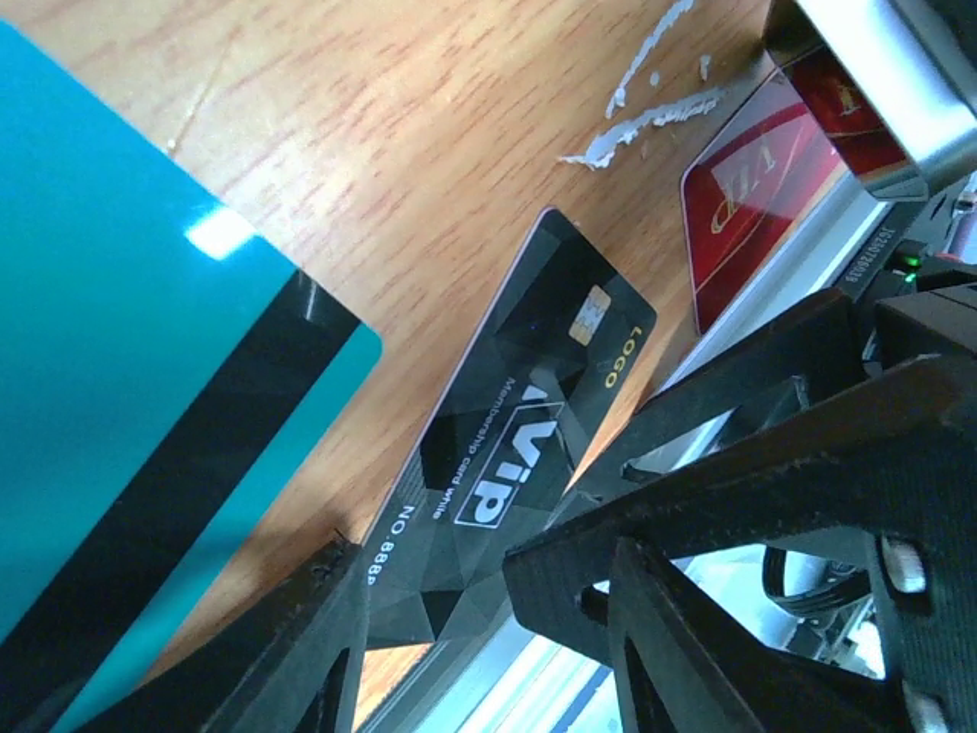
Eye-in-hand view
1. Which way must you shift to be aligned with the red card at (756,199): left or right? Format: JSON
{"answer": "right"}
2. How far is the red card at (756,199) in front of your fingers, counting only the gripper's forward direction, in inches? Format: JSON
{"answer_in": 3.3}
